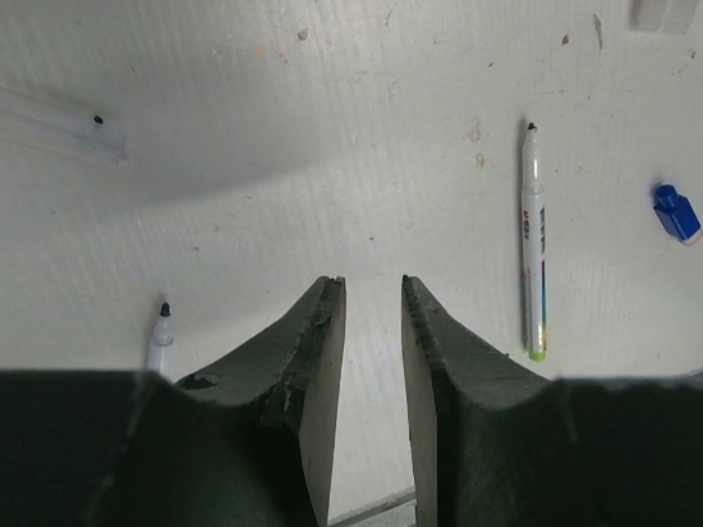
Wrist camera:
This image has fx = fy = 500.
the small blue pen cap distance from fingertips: 18.8 cm
